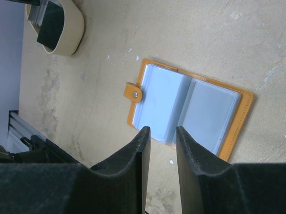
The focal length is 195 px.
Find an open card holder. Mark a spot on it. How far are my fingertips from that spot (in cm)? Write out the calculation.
Where the fingertips would meet: pixel (162, 130), depth ≈ 15.0 cm
Open card holder: pixel (204, 113), depth ≈ 22.7 cm
Forward = object depth − fingertip depth = 22.7 − 15.0 = 7.7 cm
Right of the fingertips ≈ 4.8 cm
Down from the fingertips ≈ -1.2 cm
Total distance = √(forward² + right² + down²) = √(7.7² + 4.8² + (-1.2)²) = 9.2 cm
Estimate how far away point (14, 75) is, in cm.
61.3
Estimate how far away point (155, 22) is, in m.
0.278
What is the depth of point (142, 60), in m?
0.277
